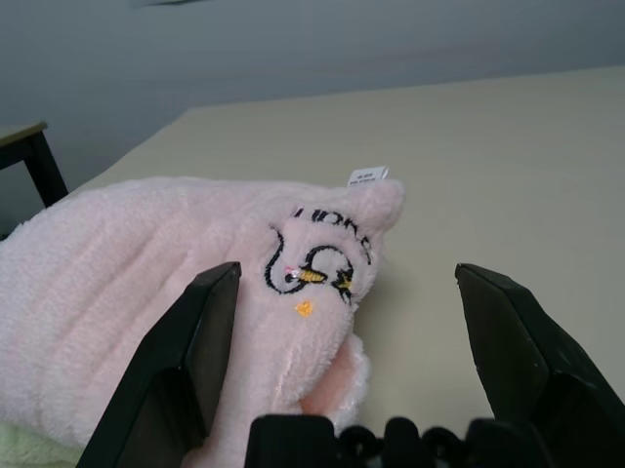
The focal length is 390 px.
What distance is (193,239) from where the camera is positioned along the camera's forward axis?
5.87 inches

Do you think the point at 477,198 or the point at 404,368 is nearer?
the point at 404,368

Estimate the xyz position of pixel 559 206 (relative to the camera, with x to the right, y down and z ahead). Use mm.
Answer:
(213, -29, 331)

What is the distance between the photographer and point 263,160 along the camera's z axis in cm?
51.1

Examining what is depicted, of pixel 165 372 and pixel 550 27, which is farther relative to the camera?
pixel 550 27

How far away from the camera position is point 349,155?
0.494 metres

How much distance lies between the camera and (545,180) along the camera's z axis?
1.237 feet

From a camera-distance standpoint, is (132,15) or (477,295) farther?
(132,15)

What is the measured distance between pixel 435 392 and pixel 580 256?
0.164 m

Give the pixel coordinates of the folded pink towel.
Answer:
(166, 293)

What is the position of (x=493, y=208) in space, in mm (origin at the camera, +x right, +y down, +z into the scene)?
(160, -27, 339)

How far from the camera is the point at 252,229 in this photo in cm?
15.2

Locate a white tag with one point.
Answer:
(368, 176)

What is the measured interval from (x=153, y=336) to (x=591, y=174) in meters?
0.439

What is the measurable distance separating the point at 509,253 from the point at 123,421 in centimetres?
27.6

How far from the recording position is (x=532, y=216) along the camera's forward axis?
319 mm

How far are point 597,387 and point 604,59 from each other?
1.073 meters

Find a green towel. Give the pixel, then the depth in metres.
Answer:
(29, 447), 0.148 metres

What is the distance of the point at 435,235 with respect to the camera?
0.310 meters

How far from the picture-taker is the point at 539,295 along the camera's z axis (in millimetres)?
238
